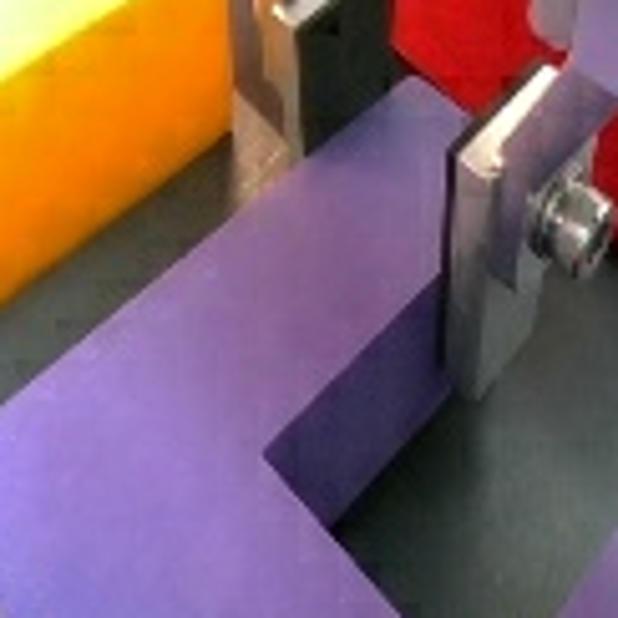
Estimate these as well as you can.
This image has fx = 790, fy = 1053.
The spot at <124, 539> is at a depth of 111 mm.
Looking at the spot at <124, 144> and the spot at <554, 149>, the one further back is the spot at <124, 144>.
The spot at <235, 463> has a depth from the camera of 118 mm.
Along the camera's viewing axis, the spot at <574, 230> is 121 mm out.
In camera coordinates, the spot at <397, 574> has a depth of 138 mm.
